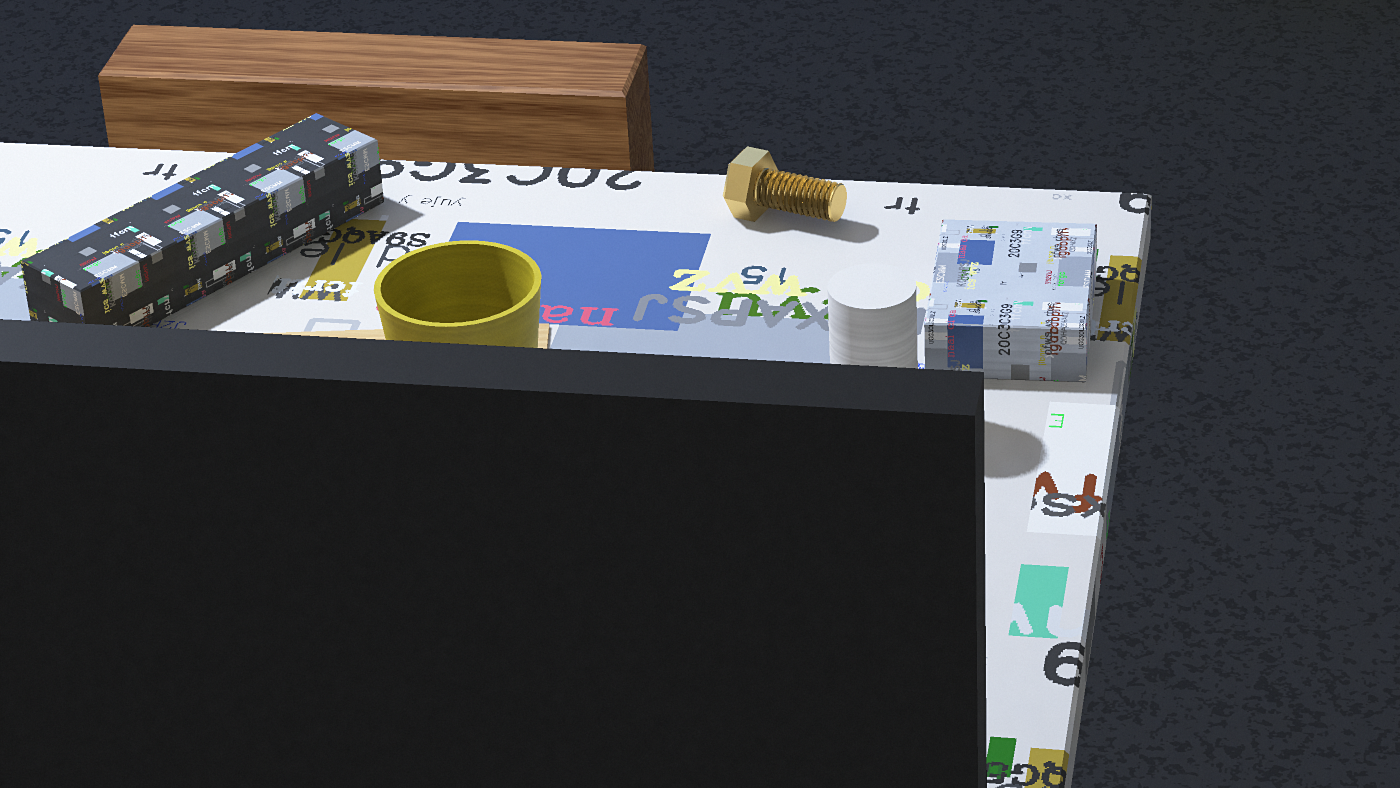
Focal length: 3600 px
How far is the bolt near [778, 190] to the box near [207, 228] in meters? about 0.28 meters
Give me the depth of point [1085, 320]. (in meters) about 1.64 meters
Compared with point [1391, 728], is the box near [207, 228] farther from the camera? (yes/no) no
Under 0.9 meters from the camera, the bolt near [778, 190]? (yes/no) no
